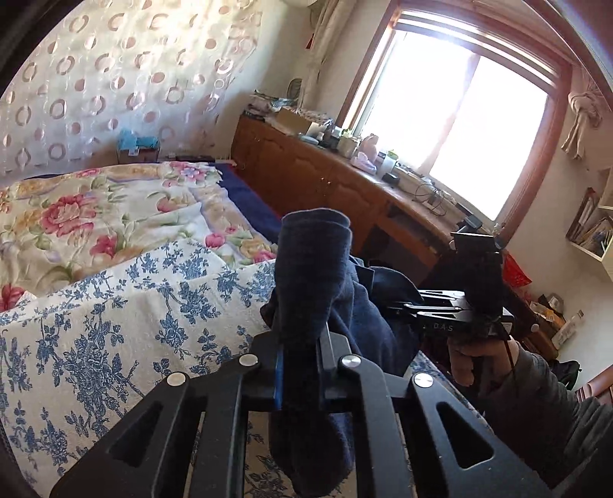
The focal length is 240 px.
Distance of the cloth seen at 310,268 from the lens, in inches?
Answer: 3.8 inches.
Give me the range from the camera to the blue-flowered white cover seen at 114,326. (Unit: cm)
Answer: 17.5 centimetres.
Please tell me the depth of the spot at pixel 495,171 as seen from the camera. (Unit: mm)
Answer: 1028 millimetres.
